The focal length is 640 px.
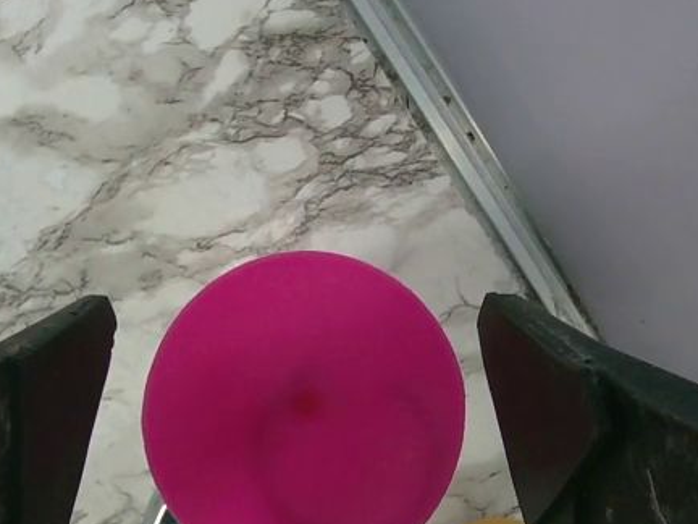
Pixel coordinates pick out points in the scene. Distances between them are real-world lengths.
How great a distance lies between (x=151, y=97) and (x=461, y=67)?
20.8cm

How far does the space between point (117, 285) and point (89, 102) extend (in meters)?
0.115

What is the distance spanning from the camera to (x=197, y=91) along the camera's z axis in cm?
39.4

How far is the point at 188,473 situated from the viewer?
0.466 feet

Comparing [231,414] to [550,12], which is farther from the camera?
[550,12]

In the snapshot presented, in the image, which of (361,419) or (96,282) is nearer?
(361,419)

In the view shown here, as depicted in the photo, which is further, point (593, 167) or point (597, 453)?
point (593, 167)

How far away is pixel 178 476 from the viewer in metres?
0.142

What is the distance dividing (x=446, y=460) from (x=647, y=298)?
28.8cm

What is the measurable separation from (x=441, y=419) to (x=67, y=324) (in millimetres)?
85

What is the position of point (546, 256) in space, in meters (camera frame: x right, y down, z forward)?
(0.139, -0.005, 0.452)

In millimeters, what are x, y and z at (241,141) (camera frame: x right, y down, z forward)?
(-68, -76, 395)

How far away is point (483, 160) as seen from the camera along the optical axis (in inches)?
18.07

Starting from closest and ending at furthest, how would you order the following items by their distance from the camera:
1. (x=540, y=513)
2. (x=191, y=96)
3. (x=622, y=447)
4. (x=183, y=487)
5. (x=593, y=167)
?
(x=622, y=447) < (x=540, y=513) < (x=183, y=487) < (x=593, y=167) < (x=191, y=96)

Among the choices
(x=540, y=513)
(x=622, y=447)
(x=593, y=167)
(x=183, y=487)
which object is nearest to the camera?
(x=622, y=447)

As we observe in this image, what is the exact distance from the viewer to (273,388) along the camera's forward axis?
0.478ft

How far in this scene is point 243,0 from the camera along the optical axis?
40.3cm

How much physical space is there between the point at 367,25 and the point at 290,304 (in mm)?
321

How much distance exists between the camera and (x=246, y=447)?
5.66 inches

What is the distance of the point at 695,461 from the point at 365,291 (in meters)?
0.092

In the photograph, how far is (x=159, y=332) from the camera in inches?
14.89

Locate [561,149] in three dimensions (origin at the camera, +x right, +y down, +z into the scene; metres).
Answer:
(0.127, -0.068, 0.384)

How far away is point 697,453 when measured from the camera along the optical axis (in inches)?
2.69
